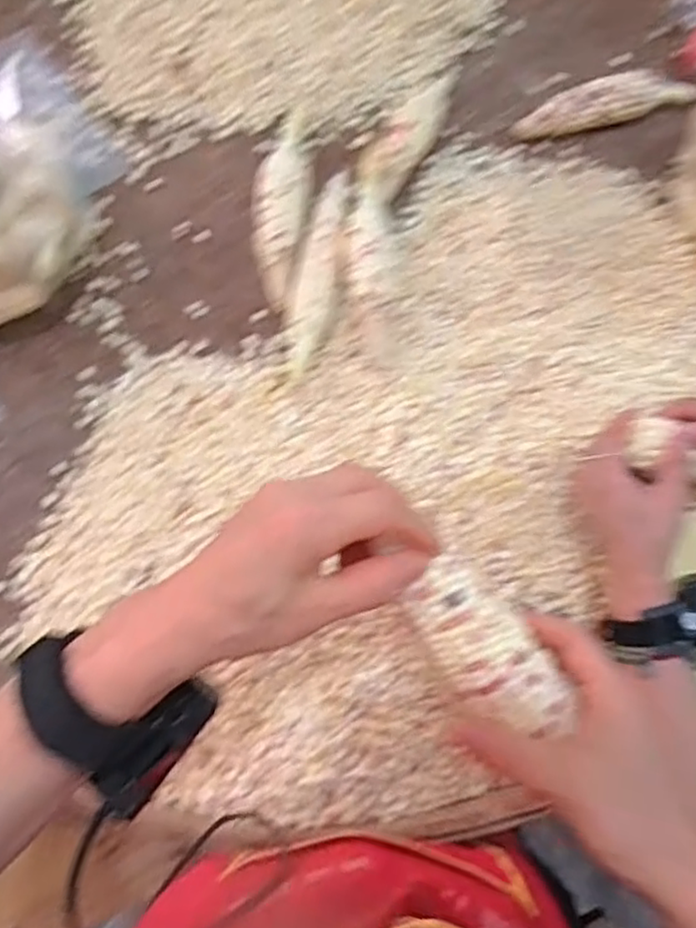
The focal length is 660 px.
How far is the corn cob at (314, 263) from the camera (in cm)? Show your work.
Endpoints: (346, 171), (294, 379)
True size ≈ 22.3 cm
Apparent size = sqrt((346 - 294)^2 + (379 - 171)^2) = 214 px
Distance from the camera = focal length * true size / apparent size = 660 * 22.3 / 214 = 68.8 cm
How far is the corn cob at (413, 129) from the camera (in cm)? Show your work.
Endpoints: (455, 69), (366, 192)
True size ≈ 17.1 cm
Apparent size = sqrt((455 - 366)^2 + (192 - 69)^2) = 152 px
Distance from the camera = focal length * true size / apparent size = 660 * 17.1 / 152 = 74.3 cm
